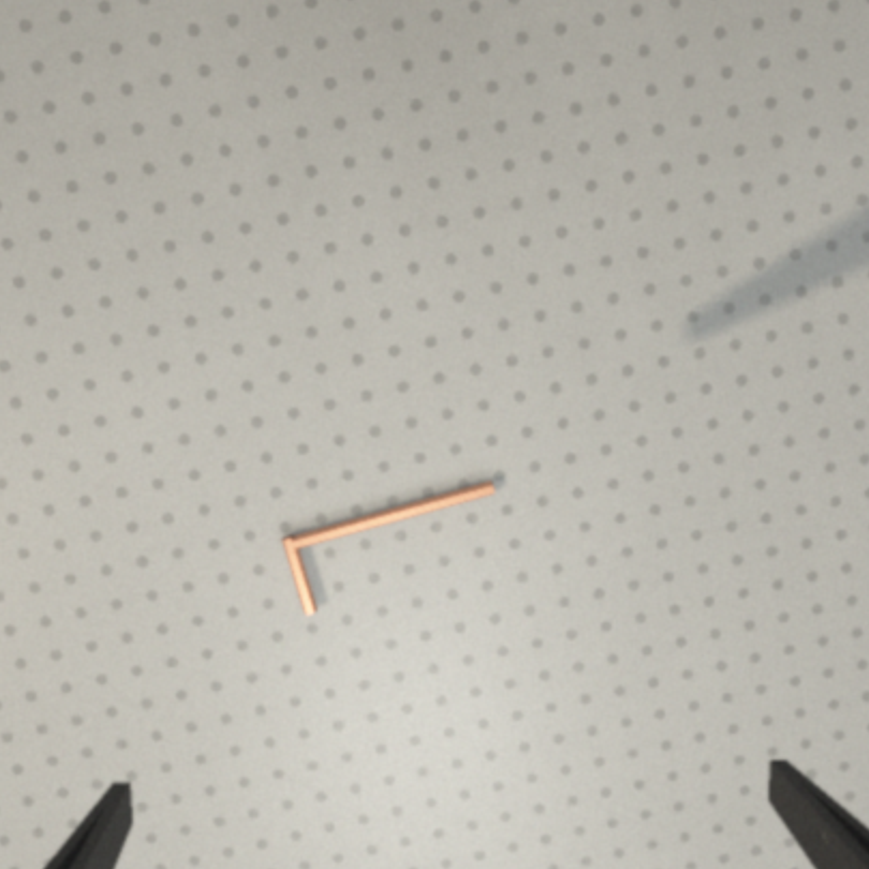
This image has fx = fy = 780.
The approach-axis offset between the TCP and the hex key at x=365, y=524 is 10.0 cm.
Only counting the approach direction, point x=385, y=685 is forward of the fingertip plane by 10.4 cm.
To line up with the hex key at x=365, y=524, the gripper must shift left.
